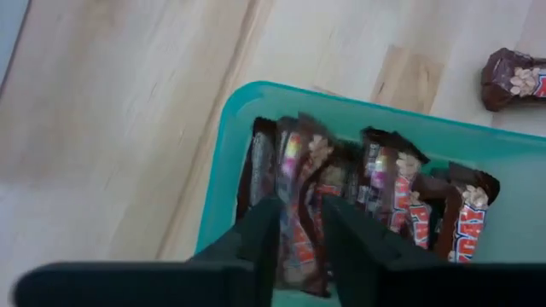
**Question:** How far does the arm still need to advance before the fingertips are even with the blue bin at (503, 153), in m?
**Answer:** Close to 0.060 m.

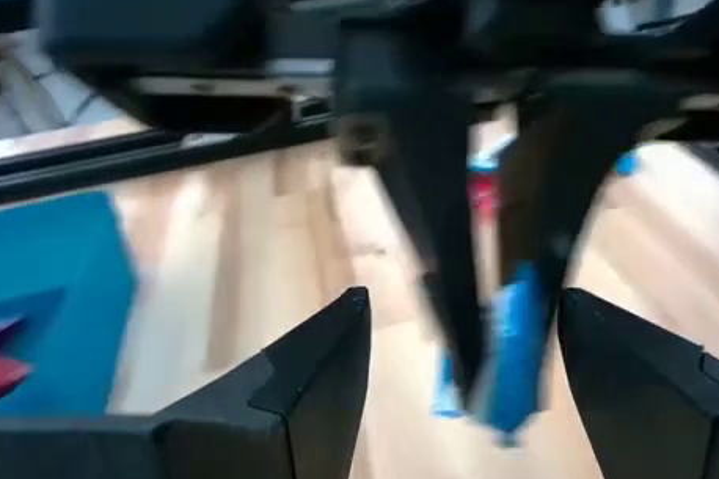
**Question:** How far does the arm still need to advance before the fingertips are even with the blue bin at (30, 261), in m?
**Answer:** Close to 0.233 m.

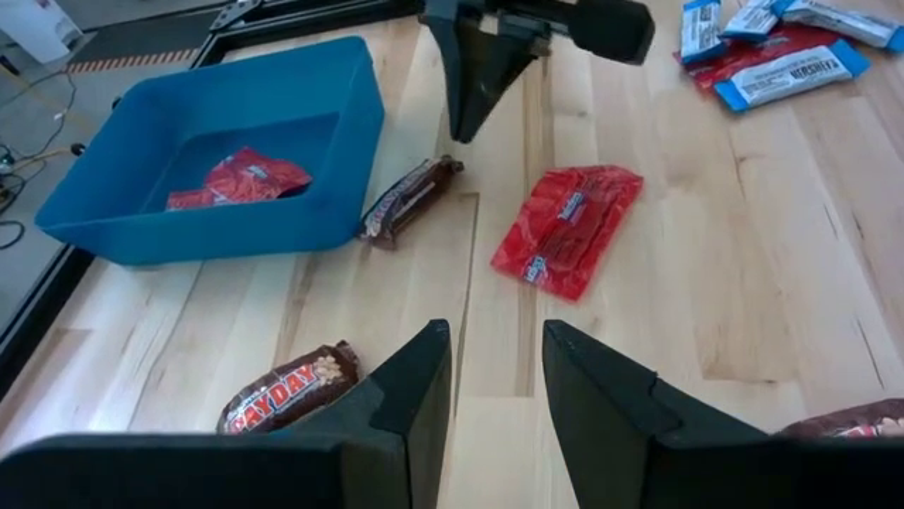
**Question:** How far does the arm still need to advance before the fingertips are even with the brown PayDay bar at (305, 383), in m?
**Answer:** Close to 0.128 m.

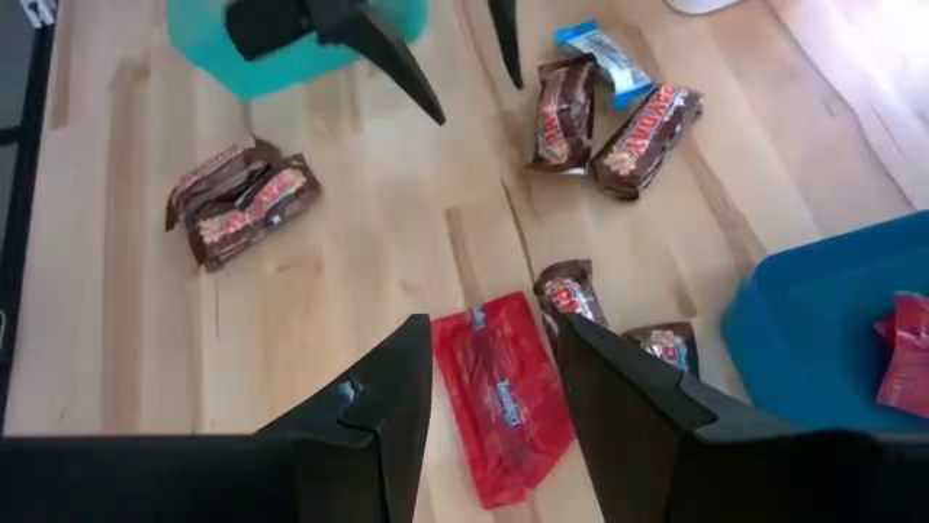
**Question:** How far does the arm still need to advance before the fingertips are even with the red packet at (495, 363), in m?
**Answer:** Close to 0.139 m.

